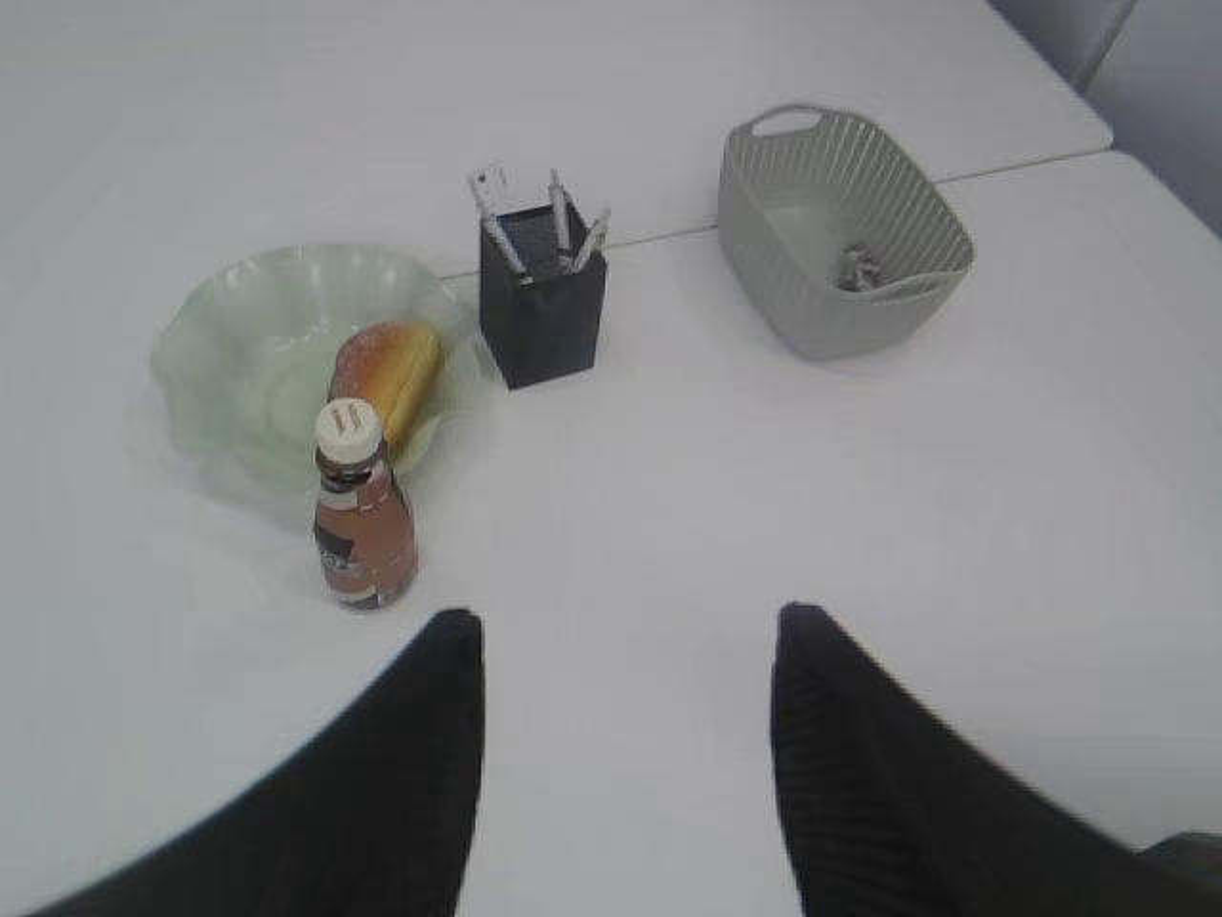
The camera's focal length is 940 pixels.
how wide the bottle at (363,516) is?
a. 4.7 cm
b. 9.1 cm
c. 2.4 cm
a
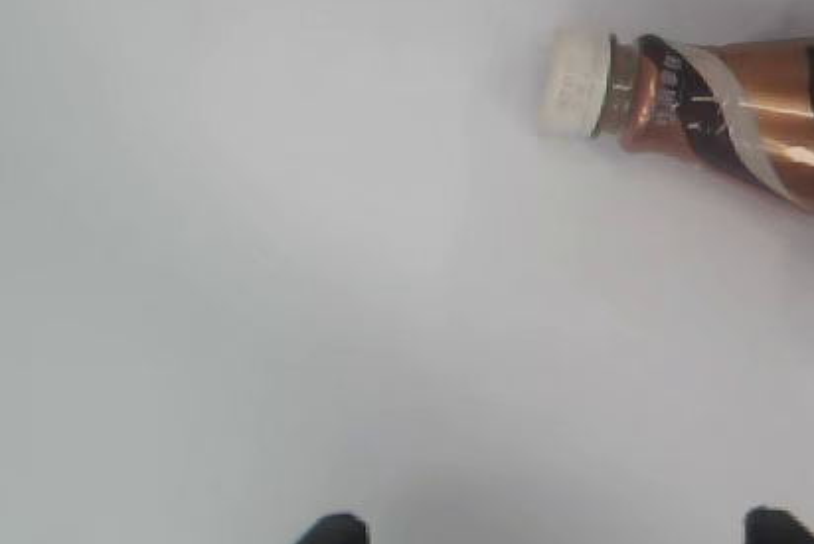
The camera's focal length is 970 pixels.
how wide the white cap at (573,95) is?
1.9 cm.
